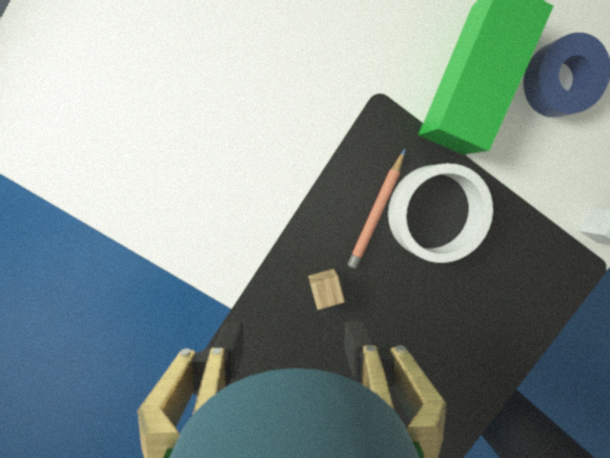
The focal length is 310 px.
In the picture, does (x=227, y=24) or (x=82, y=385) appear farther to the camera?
(x=82, y=385)

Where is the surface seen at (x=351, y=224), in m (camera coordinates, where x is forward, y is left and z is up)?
(0.310, -0.046, 0.004)

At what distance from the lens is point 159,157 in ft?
0.942

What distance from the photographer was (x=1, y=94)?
0.883 feet

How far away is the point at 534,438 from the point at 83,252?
1.110 meters

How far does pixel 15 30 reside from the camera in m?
0.263

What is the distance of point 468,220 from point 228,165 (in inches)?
9.66

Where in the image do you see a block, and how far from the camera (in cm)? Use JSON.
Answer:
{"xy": [326, 289], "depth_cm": 29.1}

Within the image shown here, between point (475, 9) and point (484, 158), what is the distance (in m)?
0.134

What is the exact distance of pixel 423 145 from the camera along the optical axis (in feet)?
0.998

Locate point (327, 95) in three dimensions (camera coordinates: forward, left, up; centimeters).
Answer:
(29.1, -2.1, 12.4)

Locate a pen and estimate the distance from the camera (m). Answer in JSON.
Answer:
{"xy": [376, 213], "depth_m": 0.301}

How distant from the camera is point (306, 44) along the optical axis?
283mm

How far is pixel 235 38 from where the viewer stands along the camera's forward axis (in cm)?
27.7

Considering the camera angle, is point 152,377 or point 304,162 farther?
point 152,377

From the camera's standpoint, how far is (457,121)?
264mm

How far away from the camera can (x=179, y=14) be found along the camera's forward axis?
0.888ft

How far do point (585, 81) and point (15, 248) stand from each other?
1.289 metres
